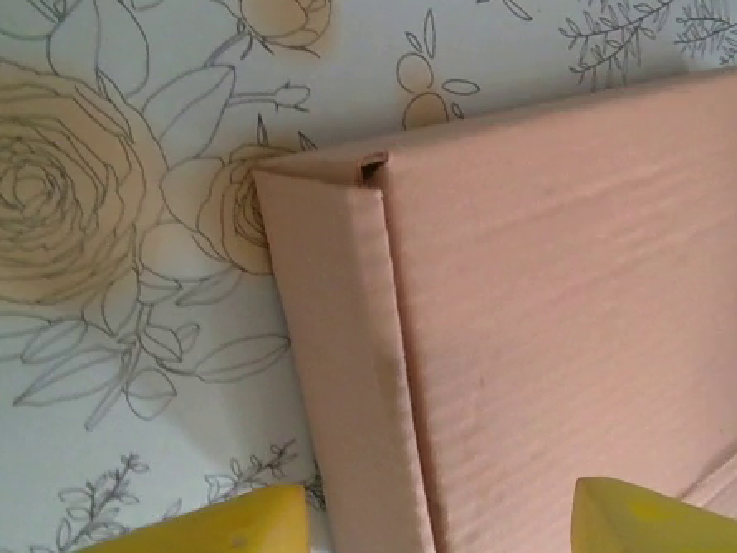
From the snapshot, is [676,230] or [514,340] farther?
[676,230]

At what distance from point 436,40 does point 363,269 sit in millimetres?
73

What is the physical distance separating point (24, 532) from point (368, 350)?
0.071m

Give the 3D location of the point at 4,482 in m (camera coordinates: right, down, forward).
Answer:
(-0.062, 0.035, 0.116)

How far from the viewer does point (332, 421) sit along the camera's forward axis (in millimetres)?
129

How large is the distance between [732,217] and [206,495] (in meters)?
0.135

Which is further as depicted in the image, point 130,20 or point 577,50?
point 577,50

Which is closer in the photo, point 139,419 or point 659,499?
point 659,499

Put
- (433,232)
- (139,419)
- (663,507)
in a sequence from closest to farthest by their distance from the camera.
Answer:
(663,507), (433,232), (139,419)

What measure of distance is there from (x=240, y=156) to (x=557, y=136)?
60mm

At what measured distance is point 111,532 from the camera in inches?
5.01

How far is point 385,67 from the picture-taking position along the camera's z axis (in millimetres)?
140

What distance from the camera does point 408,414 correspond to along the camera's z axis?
10.5cm

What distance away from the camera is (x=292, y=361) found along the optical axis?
0.141m

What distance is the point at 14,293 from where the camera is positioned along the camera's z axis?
11.2cm

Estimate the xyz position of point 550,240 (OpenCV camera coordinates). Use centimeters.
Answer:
(3.3, -0.6, 11.4)

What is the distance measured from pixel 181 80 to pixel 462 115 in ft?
0.216

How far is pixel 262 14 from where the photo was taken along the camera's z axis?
0.125 m

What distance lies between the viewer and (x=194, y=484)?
13.4cm

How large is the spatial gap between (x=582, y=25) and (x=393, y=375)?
0.119 meters

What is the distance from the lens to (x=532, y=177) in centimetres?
11.0

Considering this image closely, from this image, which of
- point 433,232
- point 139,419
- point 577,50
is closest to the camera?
point 433,232

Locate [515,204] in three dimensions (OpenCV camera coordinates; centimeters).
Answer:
(2.5, -1.2, 10.8)
